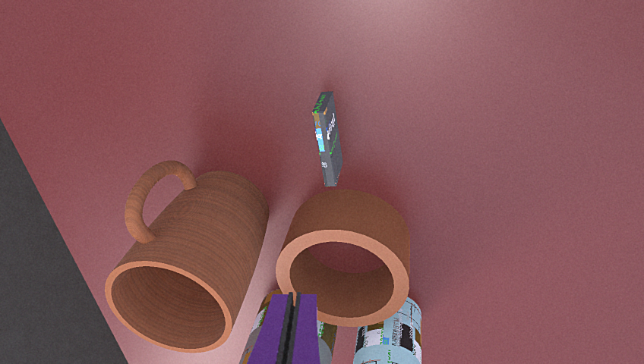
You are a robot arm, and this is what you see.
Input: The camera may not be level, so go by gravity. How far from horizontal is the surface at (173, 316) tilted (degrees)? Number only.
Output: 89
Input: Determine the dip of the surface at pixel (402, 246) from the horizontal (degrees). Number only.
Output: 90
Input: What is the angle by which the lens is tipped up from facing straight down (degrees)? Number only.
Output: 35
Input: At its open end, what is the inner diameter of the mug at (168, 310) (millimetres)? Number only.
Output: 74
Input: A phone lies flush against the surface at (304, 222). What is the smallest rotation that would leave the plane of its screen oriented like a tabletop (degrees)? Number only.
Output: 90
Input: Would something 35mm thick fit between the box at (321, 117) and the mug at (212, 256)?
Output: yes
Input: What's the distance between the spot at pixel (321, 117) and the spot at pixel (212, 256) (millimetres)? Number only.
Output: 107
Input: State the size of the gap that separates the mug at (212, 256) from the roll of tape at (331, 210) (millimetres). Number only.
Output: 14
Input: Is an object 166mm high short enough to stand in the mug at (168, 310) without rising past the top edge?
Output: no
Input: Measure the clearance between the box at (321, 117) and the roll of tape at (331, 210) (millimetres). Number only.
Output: 24
